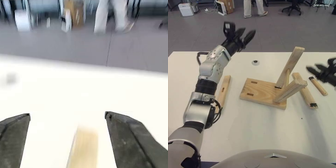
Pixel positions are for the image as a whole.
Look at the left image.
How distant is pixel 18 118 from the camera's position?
8.1cm

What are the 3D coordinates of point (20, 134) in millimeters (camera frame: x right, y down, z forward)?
(-38, 30, 78)

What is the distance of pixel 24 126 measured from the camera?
0.085 metres

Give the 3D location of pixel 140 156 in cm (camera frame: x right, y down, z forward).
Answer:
(2.4, 3.0, 5.8)

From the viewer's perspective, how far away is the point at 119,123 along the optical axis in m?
0.079

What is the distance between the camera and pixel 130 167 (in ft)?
0.207

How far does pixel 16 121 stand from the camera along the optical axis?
7.6 cm

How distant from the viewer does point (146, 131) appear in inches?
2.66

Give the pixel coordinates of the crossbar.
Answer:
(81,163)

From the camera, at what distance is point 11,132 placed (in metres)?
0.068

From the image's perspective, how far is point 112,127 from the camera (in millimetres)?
89
